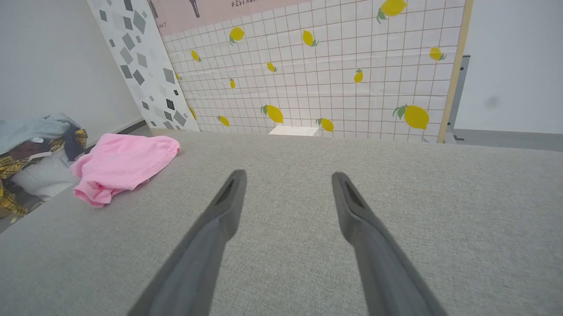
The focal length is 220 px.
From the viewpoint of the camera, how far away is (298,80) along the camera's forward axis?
2.933ft

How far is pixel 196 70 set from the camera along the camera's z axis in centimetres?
110.4

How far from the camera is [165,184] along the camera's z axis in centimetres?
37.1

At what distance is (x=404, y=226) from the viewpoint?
0.720 ft

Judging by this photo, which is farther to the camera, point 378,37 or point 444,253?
point 378,37

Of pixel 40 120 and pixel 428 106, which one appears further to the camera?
pixel 40 120

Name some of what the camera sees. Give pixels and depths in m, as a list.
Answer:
- shorts (123, 164): 0.377 m

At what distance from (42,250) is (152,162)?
0.20 meters

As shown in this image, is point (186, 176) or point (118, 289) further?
point (186, 176)

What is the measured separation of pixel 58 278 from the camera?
0.818 feet

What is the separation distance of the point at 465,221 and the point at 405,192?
0.203 ft

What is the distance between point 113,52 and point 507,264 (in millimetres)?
1821

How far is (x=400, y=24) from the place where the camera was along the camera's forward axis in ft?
2.13

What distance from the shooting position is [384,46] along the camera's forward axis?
69.9 centimetres

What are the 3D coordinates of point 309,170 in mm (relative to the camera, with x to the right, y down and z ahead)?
(43, 21, 329)

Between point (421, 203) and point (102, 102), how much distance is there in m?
2.13

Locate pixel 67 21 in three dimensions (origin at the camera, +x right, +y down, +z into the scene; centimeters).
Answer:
(-140.3, -89.3, 134.6)

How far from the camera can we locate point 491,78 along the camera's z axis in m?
0.74
